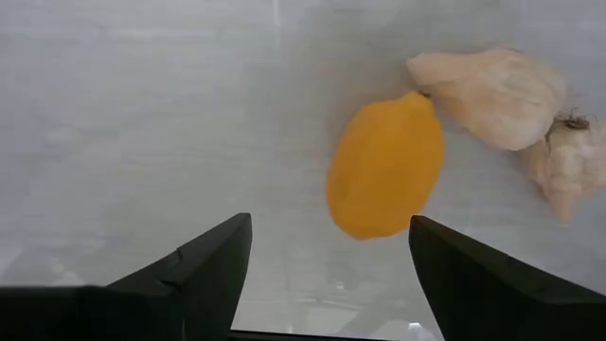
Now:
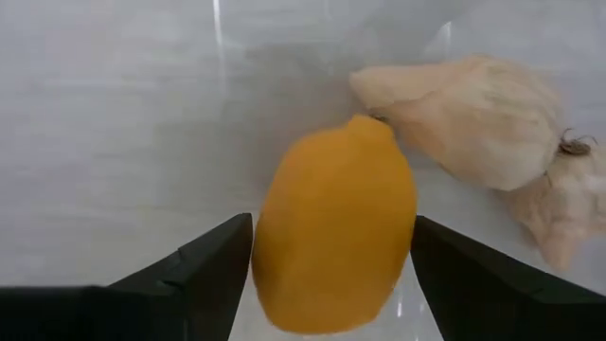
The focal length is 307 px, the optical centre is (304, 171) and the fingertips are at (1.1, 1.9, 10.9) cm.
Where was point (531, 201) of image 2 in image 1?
[538, 161]
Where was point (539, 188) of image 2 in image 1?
[542, 151]
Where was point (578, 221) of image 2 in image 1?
[571, 178]
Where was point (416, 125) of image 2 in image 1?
[452, 100]
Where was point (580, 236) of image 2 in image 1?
[577, 191]
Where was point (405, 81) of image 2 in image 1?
[448, 67]
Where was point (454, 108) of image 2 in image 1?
[480, 90]
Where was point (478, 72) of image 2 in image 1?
[502, 64]
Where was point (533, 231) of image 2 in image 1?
[541, 186]
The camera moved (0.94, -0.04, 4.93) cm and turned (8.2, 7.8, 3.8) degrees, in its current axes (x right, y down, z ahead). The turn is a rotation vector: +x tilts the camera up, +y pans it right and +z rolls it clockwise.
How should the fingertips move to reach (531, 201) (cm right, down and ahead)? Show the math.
Same point in image 1: (538, 161)
Lens distortion: small
Corrected for the turn = (538, 161) rotated by (-8.2, -7.8, -3.8) degrees = (479, 191)
Shift in x = 479 − 531 = -52 px
Pixels from centre = 479 − 304 = 175 px
Depth = (focal length × move right − pixels from centre × move ahead) ÷ shift = (307 × 0.94 − 175 × 4.93) ÷ (-52) = (288.58 − 862.75) ÷ (-52) = -574.17 ÷ (-52) = 11.0 cm
Right of the camera = (x − centre x) × depth ÷ focal length = (531 − 304) × 11.0 ÷ 307 = 8.1 cm
Down from the camera = (y − centre y) × depth ÷ focal length = (201 − 171) × 11.0 ÷ 307 = 1.1 cm
From the fingertips = (right, down, depth) − fingertips = (8.1, 1.1, 11.0) − (1.1, 1.9, 10.9) = (7.0, -0.8, 0.1) cm
Between the fingers? no
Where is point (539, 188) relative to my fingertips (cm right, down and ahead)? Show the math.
Same point in image 1: (542, 151)
Lens distortion: small
Corrected for the turn = (542, 151) rotated by (-8.2, -7.8, -3.8) degrees = (480, 182)
Shift in x = 480 − 539 = -59 px
Pixels from centre = 480 − 304 = 176 px
Depth = (focal length × move right − pixels from centre × move ahead) ÷ shift = (307 × 0.94 − 176 × 4.93) ÷ (-59) = (288.58 − 867.68) ÷ (-59) = -579.1 ÷ (-59) = 9.8 cm
Right of the camera = (x − centre x) × depth ÷ focal length = (539 − 304) × 9.8 ÷ 307 = 7.5 cm
Down from the camera = (y − centre y) × depth ÷ focal length = (188 − 171) × 9.8 ÷ 307 = 0.5 cm
From the fingertips = (right, down, depth) − fingertips = (7.5, 0.5, 9.8) − (1.1, 1.9, 10.9) = (6.4, -1.4, -1.1) cm
Between the fingers? no
